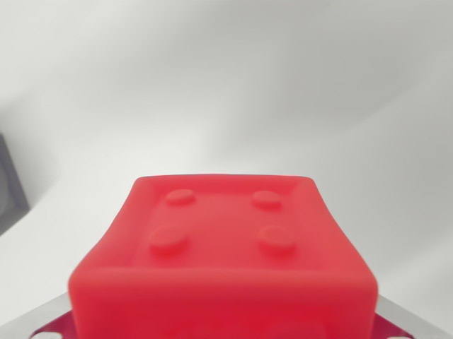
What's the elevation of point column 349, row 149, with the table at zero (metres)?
0.000

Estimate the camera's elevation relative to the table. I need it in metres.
0.217

